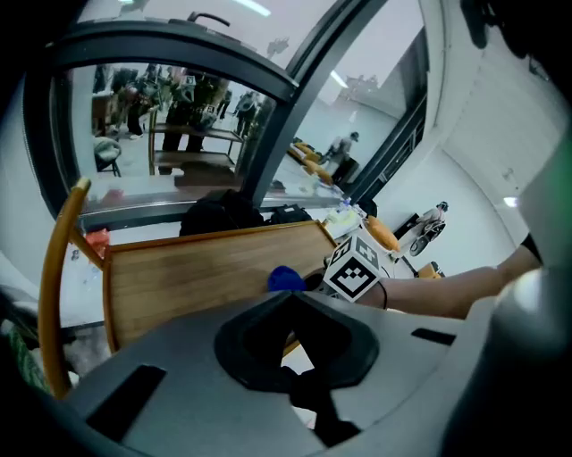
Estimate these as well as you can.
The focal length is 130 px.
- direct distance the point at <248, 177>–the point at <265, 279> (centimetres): 57.5
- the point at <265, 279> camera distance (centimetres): 30.0
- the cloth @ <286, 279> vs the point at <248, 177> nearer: cloth @ <286, 279>
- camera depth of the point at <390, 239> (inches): 59.8
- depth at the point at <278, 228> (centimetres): 42.4
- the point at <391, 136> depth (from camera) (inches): 52.2
